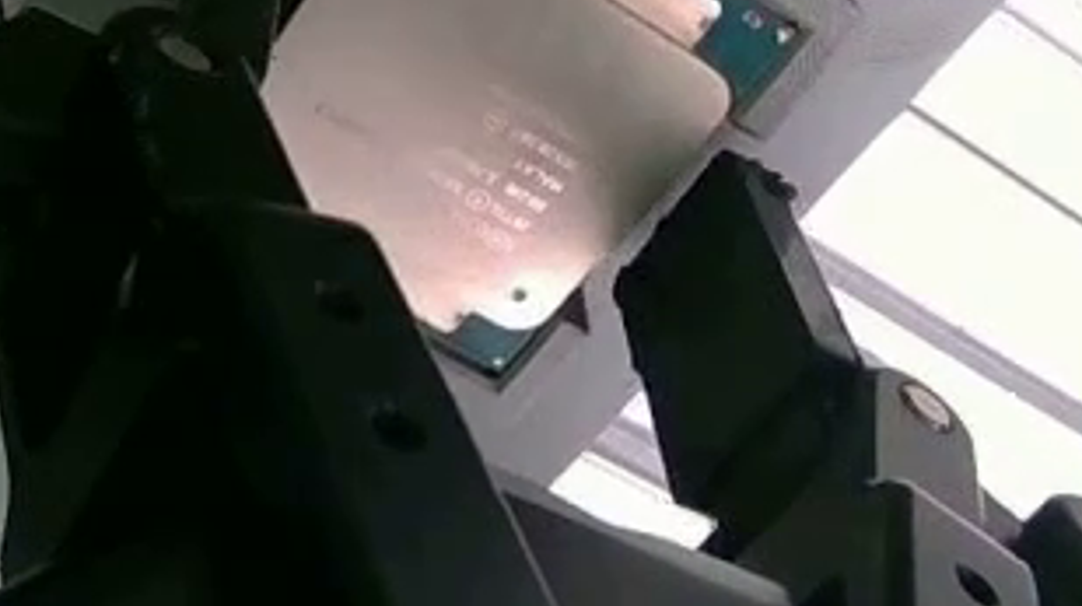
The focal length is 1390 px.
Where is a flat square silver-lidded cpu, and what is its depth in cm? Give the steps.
Pixel: (488, 117)
Opposite edges: (303, 8), (633, 244)
Span in pixels = √((633 − 303)² + (244 − 8)²) = 406 px
Actual span ≈ 4.4 cm
Depth = focal length × actual span ÷ span in pixels = 1390 × 4.4 ÷ 406 = 15.1 cm
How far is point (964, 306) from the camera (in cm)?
18.0
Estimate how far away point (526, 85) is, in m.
0.139
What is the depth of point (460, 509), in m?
0.075
